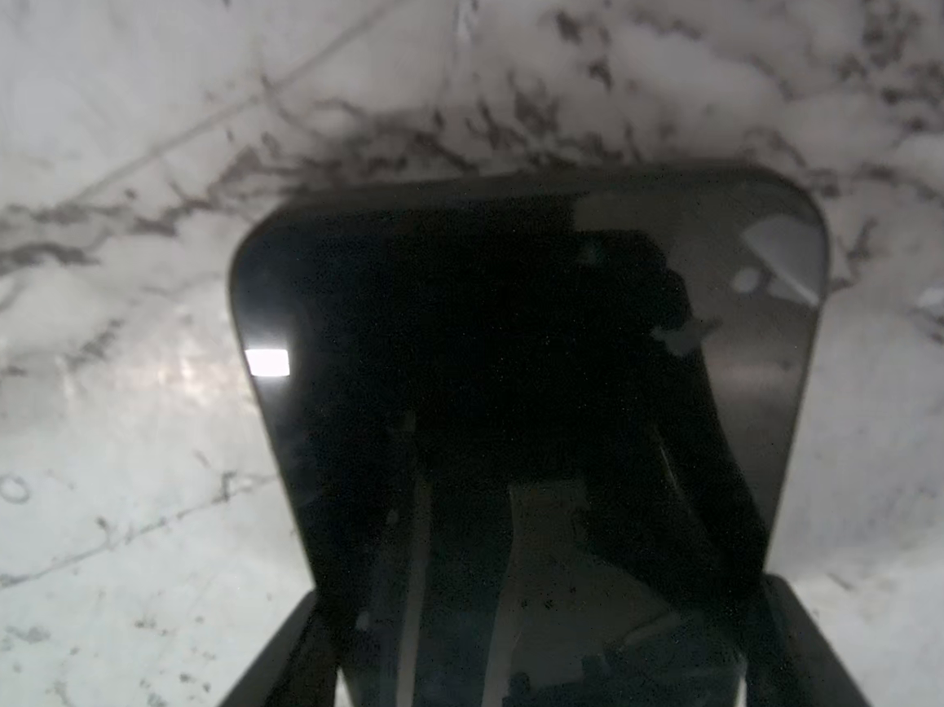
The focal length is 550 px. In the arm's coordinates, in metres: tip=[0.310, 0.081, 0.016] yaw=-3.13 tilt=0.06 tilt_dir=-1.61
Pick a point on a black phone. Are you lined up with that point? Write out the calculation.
Black phone: at (529, 317)
Going straight down, the gripper lands at: (496, 624)
Offset right in the image ≈ 0.004 m
Offset up in the image ≈ 0.057 m
Image right, in the arm's axes = (cos(yaw), sin(yaw)) = (cos(-3.13), sin(-3.13)) = (-1.000, -0.012)
Image up, in the arm's axes = (-sin(yaw), cos(yaw)) = (0.012, -1.000)
Move = offset right × image right + offset up × image up = 0.004 × (-1.000, -0.012) + 0.057 × (0.012, -1.000) = (-0.003, -0.057) m
Target = tip + move = (0.310, 0.081) + (-0.003, -0.057) = (0.307, 0.024) m
Length of the move = √((-0.003)² + (-0.057)²) = 0.057 m
Lined up (within 0.02 m)? 0.057 ≥ 0.02, so no
